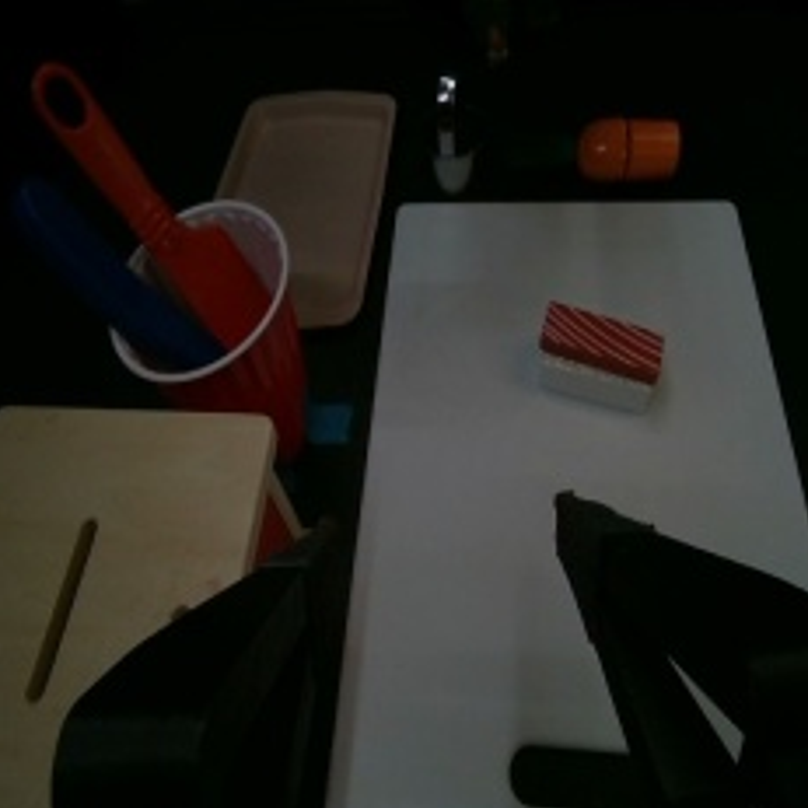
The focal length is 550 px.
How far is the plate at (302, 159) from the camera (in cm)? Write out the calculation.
True span ≈ 13.1 cm
Edge pixels: (217, 188), (376, 217)
Span in the image = √((376 − 217)² + (217 − 188)²) = 162 px
Distance from the camera = focal length × true span / span in the image = 550 × 13.1 / 162 = 44.5 cm
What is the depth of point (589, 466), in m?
0.322
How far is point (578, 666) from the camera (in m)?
0.280
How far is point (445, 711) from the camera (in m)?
0.277
